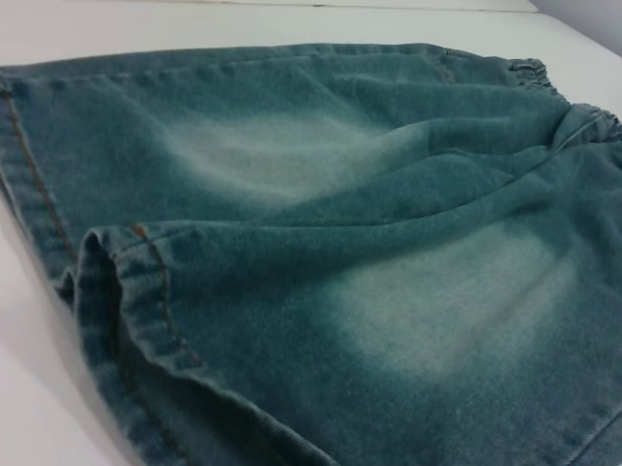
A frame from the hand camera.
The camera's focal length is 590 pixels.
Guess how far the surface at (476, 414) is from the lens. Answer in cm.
24.8
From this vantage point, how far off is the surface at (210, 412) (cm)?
20.8
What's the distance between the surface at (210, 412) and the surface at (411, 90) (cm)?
31.6
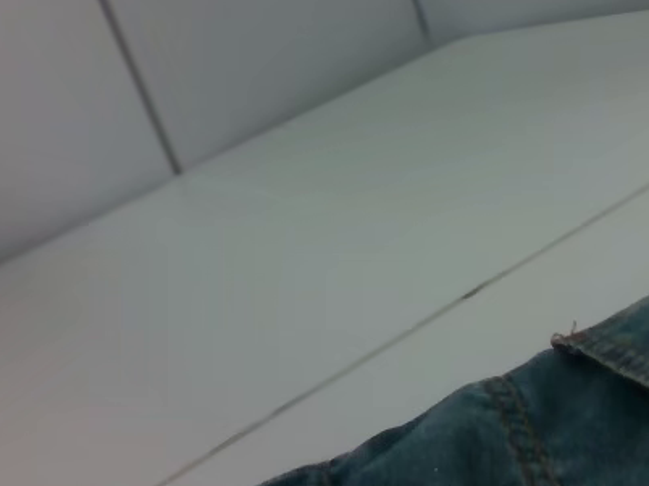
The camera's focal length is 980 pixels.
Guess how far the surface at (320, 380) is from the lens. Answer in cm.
44.3
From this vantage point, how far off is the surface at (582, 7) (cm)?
100.6
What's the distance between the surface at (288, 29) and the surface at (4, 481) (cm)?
71.4
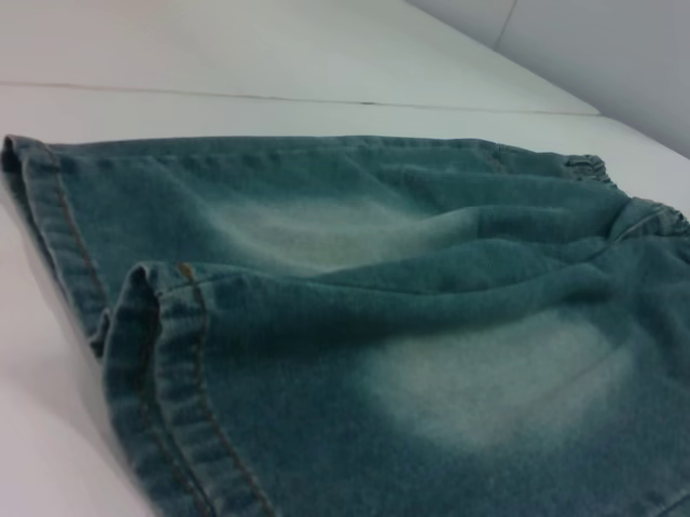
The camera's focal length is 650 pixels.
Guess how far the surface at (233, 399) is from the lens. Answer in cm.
24.5
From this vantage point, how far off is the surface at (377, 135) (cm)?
57.4
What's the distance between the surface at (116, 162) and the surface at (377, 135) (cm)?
25.9
